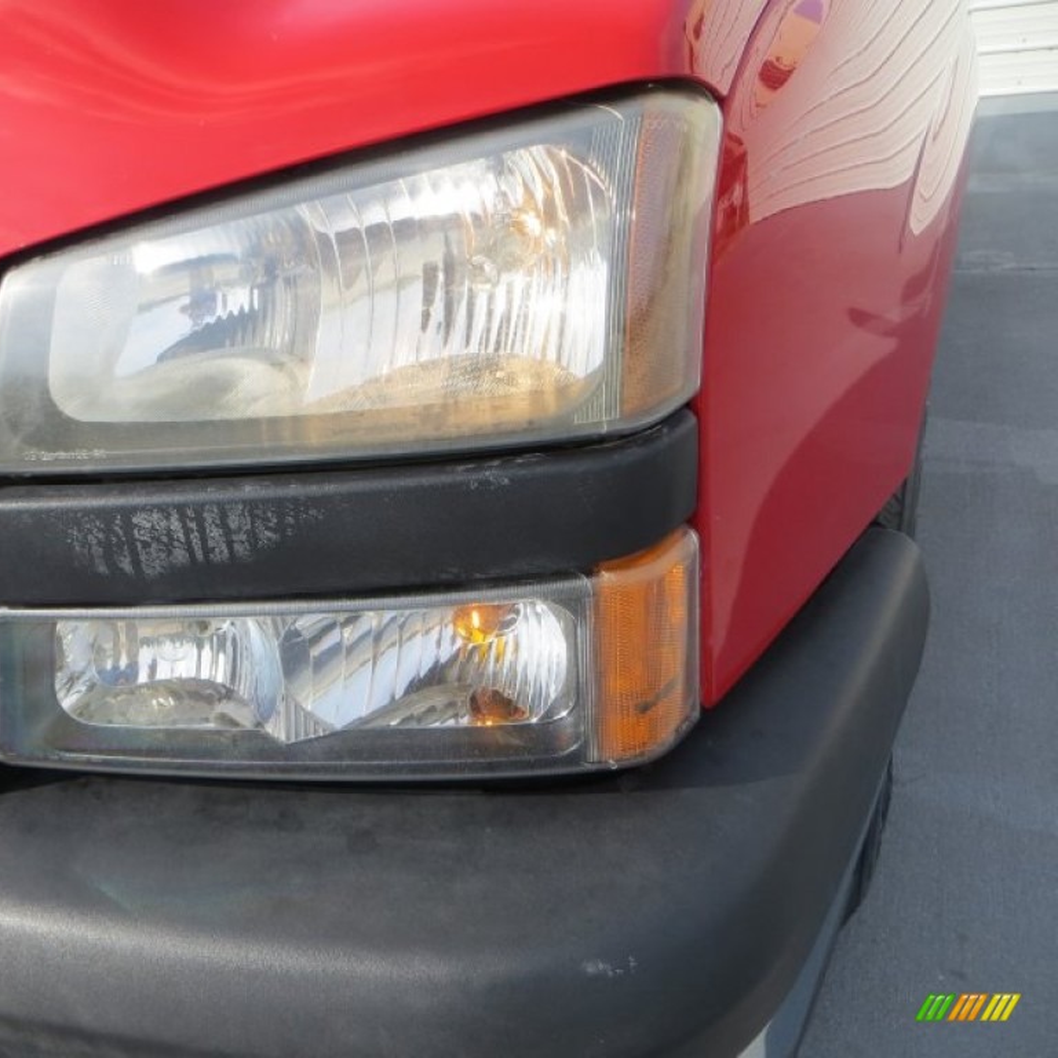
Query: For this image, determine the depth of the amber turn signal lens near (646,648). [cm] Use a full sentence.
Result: In this image, the depth of the amber turn signal lens near (646,648) is roughly 111.2 centimetres.
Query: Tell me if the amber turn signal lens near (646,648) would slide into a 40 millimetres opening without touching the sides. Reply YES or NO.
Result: NO
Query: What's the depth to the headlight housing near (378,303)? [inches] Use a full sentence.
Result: The range from the camera to the headlight housing near (378,303) is 43.2 inches.
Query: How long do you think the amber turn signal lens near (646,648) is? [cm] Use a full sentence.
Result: Judging from the image, the amber turn signal lens near (646,648) is about 12.8 centimetres long.
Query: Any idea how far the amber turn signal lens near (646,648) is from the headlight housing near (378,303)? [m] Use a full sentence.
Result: The distance separating the amber turn signal lens near (646,648) and the headlight housing near (378,303) is roughly 0.253 metres.
